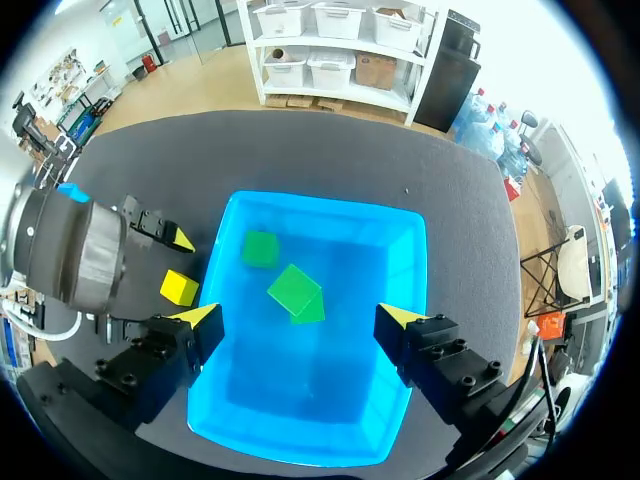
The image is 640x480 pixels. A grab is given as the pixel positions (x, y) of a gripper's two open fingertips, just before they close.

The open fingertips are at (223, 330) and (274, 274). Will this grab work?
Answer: No

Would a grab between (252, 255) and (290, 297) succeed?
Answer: No

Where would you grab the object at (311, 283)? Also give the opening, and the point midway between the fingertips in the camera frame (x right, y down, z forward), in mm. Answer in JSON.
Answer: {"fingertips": [[275, 273], [321, 312]], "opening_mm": 52, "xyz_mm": [-8, 51, 175]}

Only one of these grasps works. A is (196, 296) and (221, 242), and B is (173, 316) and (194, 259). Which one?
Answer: B

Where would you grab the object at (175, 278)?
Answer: [[174, 309], [194, 267]]

